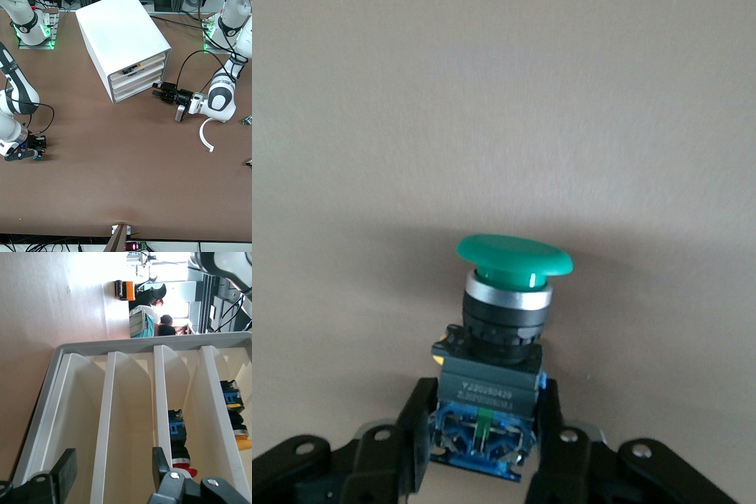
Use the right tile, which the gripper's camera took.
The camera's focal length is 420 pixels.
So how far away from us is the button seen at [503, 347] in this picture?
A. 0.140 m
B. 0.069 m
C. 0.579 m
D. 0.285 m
A
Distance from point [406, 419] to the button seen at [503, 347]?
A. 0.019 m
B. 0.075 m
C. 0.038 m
C
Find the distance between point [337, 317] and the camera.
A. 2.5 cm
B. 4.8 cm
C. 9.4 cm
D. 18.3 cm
D
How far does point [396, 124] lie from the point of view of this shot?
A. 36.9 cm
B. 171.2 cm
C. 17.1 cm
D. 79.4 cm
C
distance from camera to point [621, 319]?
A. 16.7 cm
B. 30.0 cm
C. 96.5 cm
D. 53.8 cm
A
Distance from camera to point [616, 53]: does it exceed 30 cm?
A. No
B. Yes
A
